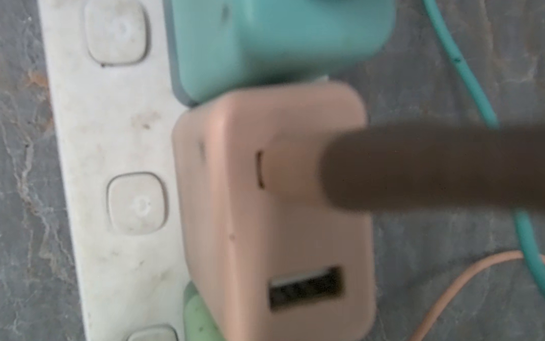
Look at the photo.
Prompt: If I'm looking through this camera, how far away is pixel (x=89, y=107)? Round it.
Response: 8 centimeters

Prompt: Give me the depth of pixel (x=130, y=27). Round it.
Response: 8 centimeters

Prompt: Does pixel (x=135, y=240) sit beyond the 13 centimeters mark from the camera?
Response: No

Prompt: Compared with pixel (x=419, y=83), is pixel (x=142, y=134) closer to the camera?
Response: Yes

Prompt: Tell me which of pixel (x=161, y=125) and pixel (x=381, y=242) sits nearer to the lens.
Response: Pixel (x=161, y=125)

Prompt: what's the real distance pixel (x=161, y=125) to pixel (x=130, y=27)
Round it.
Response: 2 centimeters

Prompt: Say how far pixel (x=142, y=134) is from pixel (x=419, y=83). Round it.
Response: 12 centimeters

